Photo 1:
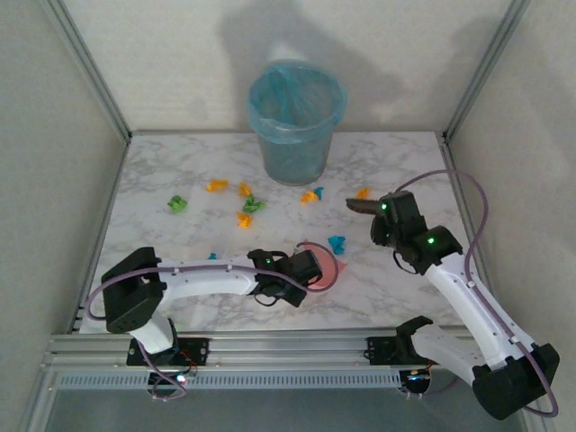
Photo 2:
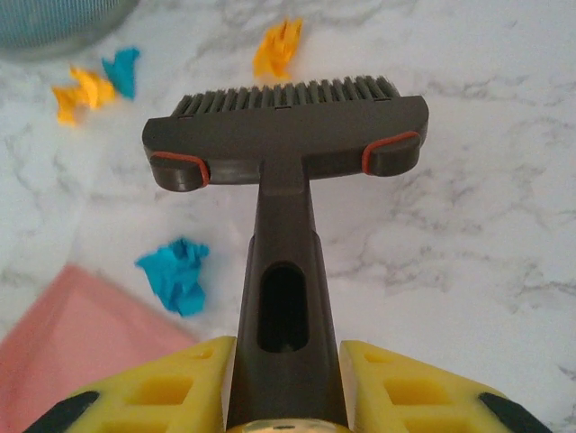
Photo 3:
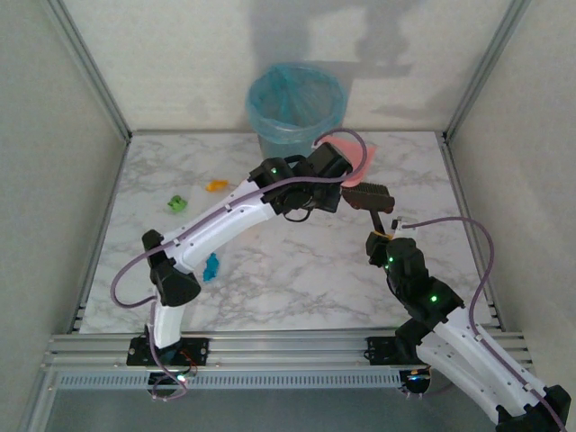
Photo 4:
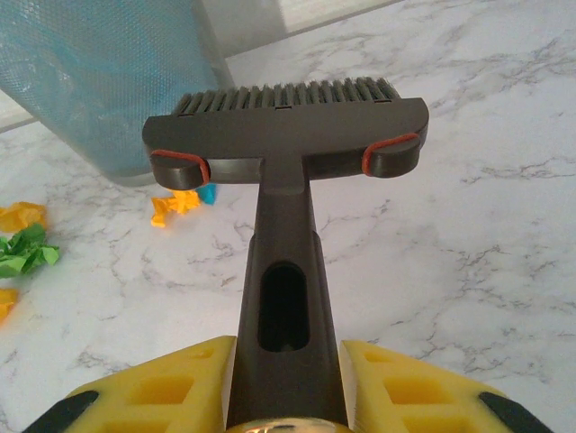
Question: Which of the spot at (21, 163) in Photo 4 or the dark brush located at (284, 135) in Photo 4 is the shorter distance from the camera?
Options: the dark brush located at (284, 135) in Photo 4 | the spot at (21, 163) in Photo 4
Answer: the dark brush located at (284, 135) in Photo 4

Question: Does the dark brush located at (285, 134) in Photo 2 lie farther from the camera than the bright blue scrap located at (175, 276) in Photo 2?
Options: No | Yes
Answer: No

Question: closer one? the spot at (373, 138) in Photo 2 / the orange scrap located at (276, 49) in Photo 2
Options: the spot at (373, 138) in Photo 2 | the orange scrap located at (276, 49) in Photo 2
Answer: the spot at (373, 138) in Photo 2

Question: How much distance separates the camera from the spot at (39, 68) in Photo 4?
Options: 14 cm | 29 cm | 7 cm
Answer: 29 cm

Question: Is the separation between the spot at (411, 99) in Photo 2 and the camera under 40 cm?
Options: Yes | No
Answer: Yes

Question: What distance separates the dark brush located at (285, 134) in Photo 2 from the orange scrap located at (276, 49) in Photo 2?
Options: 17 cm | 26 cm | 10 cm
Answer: 17 cm

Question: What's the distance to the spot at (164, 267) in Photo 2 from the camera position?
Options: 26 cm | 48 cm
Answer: 26 cm

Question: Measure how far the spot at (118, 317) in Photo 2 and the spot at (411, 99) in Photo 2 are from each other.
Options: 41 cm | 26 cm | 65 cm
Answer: 26 cm

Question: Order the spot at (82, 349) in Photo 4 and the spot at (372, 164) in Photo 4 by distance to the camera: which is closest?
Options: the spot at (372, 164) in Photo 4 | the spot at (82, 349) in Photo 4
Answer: the spot at (372, 164) in Photo 4

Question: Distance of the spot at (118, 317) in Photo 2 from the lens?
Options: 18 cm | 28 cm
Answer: 28 cm

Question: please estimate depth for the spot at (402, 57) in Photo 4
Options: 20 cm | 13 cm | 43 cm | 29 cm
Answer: 43 cm

